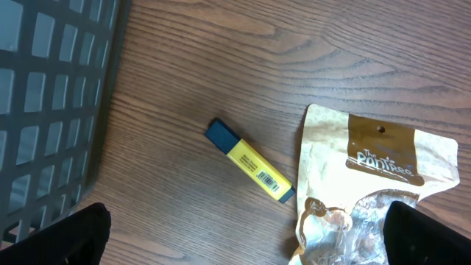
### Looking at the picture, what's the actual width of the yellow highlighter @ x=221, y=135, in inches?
About 1.0in.

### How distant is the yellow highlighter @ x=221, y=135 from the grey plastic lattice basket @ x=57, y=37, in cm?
Approximately 15.5cm.

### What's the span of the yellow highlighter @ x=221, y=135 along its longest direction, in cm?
Around 11.4cm, longest side.

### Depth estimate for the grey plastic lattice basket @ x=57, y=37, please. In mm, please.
156mm or so.

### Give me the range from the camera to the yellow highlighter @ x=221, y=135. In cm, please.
The depth is 25.1cm.

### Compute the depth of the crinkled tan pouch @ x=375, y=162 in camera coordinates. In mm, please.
Maybe 225mm.

